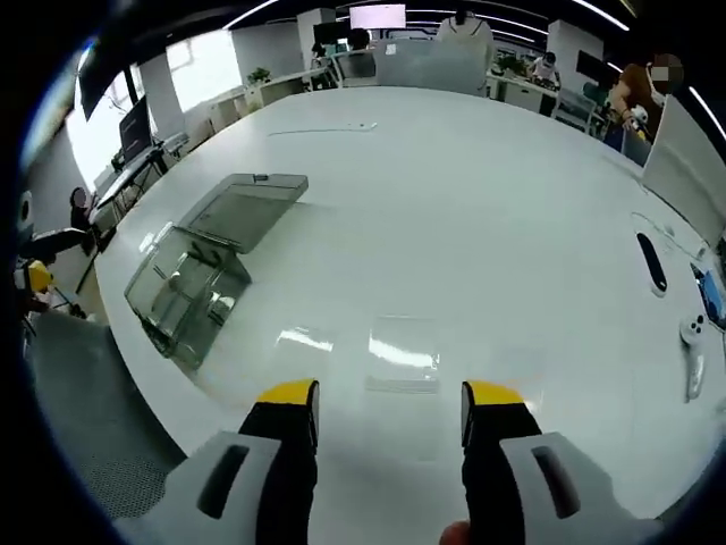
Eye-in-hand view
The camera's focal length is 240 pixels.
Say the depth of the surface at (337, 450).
The surface at (337, 450) sits about 12.8cm away.
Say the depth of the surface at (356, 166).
The surface at (356, 166) sits about 33.2cm away.
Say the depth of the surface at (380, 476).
The surface at (380, 476) sits about 11.6cm away.
